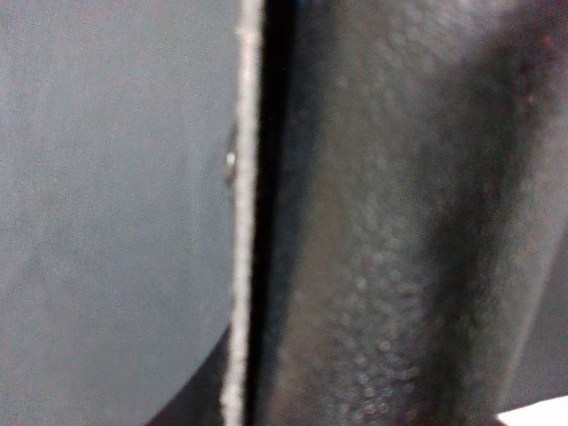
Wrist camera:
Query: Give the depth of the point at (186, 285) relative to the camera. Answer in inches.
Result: 14.7 inches
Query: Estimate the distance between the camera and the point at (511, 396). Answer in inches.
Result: 16.1 inches
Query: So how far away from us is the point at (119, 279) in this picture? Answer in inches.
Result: 14.5 inches
